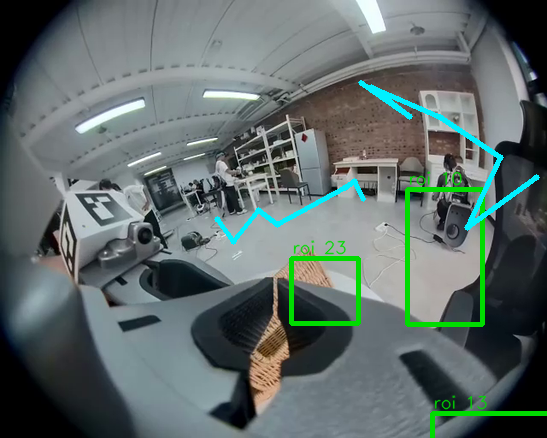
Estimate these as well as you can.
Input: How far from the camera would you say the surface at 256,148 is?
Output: 4.59 m.
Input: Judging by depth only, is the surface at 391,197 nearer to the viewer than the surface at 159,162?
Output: Yes.
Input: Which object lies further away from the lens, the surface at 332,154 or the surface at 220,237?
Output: The surface at 332,154.
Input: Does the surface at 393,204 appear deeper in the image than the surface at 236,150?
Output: No.
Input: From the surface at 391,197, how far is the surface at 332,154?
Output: 1.67 m.
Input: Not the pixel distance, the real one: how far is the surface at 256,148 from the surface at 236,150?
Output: 0.87 m.
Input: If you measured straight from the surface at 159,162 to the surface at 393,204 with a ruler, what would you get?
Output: 8.18 m.
